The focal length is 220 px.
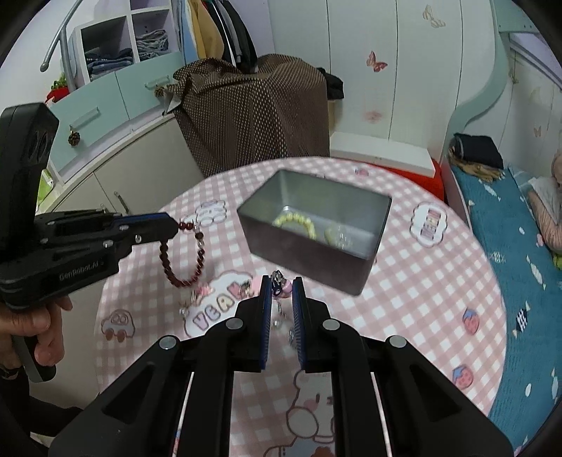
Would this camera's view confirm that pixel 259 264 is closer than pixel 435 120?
Yes

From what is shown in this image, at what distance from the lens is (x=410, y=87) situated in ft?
2.878

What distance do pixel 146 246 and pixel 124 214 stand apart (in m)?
0.549

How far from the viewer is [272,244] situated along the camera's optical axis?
222mm

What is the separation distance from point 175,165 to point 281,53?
955 millimetres

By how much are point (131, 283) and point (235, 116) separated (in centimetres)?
64.6

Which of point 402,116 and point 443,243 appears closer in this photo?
point 443,243

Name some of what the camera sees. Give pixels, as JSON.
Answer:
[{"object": "dark red bead bracelet", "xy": [182, 252]}]

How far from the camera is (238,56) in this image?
917 mm

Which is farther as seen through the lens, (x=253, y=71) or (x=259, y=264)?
(x=253, y=71)

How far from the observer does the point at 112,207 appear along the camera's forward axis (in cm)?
61.4

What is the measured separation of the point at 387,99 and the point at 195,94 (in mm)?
1035

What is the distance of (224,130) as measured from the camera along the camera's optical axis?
0.758 metres

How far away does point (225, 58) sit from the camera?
0.859 meters

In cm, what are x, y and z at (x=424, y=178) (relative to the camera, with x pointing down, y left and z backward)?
(-25.7, -73.4, -91.6)

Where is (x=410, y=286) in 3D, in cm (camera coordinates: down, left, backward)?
(6.4, -14.4, -20.4)

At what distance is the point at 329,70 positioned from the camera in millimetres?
1016

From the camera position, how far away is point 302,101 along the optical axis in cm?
72.5
